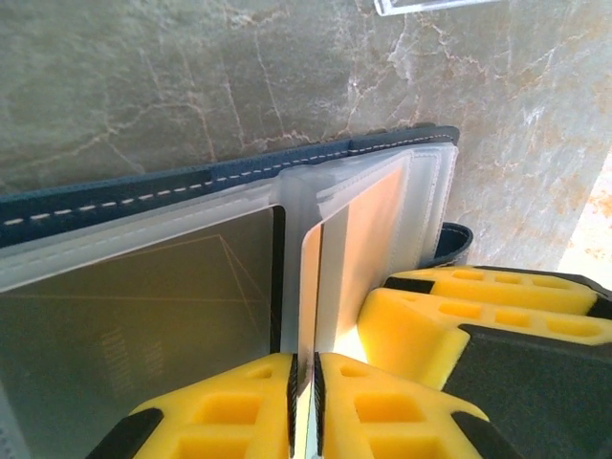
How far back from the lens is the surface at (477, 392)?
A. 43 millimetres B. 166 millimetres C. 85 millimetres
C. 85 millimetres
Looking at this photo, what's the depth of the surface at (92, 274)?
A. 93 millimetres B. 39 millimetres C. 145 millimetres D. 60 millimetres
D. 60 millimetres
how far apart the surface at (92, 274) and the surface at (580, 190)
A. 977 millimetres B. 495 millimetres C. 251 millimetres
B. 495 millimetres
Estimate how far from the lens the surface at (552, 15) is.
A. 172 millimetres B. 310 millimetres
A. 172 millimetres
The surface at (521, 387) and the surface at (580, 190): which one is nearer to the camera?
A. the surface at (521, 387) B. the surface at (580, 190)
A. the surface at (521, 387)
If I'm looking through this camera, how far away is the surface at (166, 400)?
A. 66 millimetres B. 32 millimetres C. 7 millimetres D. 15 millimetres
A. 66 millimetres
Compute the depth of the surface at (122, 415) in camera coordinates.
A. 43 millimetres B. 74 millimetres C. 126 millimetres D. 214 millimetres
B. 74 millimetres
